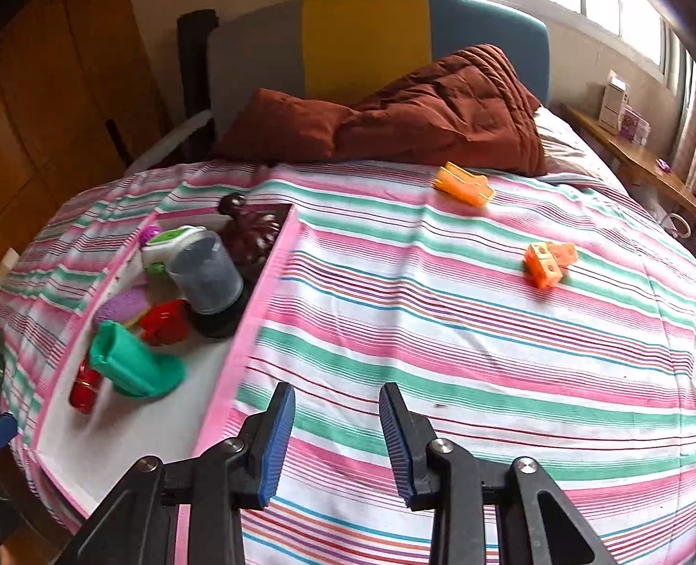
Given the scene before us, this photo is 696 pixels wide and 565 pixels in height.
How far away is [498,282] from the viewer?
23.2 centimetres

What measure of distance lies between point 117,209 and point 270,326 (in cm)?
44.6

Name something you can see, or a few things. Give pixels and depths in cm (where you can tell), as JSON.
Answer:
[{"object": "red cylinder", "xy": [83, 385]}, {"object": "brown quilt", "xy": [414, 111], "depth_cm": 32.8}, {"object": "grey domed container", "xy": [208, 276], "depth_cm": 17.0}, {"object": "green flanged toy", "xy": [130, 361], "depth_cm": 14.9}, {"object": "brown figurine", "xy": [248, 236], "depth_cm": 21.8}]

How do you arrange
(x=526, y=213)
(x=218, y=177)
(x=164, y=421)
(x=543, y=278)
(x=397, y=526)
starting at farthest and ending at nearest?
(x=218, y=177)
(x=526, y=213)
(x=543, y=278)
(x=164, y=421)
(x=397, y=526)

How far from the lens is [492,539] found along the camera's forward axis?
103 mm

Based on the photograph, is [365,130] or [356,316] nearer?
[356,316]

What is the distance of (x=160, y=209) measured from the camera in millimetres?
342

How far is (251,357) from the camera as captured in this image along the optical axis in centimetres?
18.8

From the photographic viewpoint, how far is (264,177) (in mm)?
356

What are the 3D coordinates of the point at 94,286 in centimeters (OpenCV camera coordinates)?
(-30.5, -0.5, 25.2)

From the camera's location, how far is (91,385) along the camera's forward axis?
0.521 ft

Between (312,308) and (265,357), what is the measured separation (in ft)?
0.170

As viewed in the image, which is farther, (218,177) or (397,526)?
(218,177)

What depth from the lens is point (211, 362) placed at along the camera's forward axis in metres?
0.187

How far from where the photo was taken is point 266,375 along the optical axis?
0.582ft

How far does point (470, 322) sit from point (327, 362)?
112 millimetres

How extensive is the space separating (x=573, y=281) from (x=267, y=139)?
40.3 cm

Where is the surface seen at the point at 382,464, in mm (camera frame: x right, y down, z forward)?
(21, 105, 143)
